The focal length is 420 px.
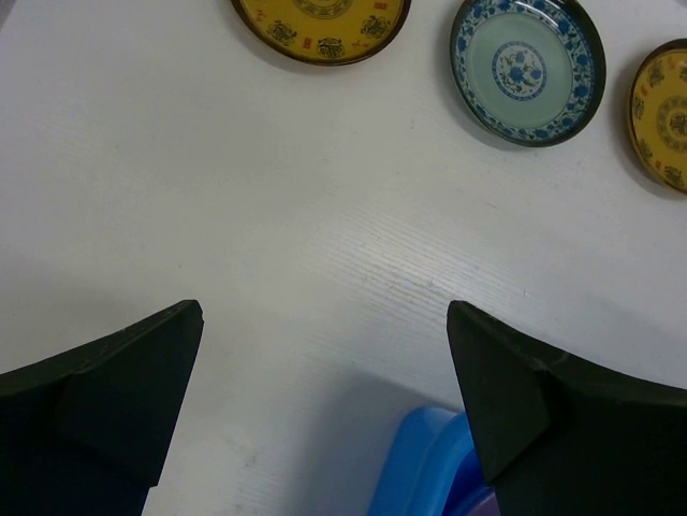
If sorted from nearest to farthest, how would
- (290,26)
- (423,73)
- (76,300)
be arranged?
1. (76,300)
2. (290,26)
3. (423,73)

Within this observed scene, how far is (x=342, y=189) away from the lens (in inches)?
13.24

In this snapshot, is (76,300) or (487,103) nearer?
(76,300)

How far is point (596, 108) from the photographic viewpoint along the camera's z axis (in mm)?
367

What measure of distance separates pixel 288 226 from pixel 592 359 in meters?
0.294

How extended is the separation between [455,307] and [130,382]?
0.100 m

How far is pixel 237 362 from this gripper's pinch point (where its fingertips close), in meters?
0.190

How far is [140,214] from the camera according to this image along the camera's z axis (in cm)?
30.5

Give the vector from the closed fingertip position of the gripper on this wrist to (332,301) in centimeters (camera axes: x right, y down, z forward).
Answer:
(-0.5, 1.3, 18.1)

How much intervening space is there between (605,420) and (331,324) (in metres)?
0.273

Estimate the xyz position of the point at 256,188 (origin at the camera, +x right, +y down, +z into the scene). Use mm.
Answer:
(-69, -58, 323)

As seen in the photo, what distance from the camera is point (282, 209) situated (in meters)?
0.326

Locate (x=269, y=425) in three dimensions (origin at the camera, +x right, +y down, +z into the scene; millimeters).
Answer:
(-58, 122, 317)

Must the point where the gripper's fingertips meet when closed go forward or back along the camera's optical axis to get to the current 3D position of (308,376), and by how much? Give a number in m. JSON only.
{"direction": "forward", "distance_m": 0.174}

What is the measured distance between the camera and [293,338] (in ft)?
1.060

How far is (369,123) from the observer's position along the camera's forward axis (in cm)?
34.3

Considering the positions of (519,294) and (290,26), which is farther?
(519,294)

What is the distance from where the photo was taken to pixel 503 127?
35.9 centimetres

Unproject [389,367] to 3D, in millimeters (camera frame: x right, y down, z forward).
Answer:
(34, 83, 337)

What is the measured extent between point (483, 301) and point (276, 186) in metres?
0.196

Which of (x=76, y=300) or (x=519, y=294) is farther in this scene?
(x=519, y=294)

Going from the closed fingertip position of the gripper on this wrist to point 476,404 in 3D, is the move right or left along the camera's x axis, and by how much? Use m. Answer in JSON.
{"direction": "right", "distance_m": 0.043}

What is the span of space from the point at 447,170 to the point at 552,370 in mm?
292

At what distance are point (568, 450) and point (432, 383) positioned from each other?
0.280 meters

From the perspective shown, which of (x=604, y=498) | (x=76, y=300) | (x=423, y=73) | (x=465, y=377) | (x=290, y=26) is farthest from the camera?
(x=423, y=73)

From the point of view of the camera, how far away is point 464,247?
355 millimetres

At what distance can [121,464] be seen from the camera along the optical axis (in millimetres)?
94
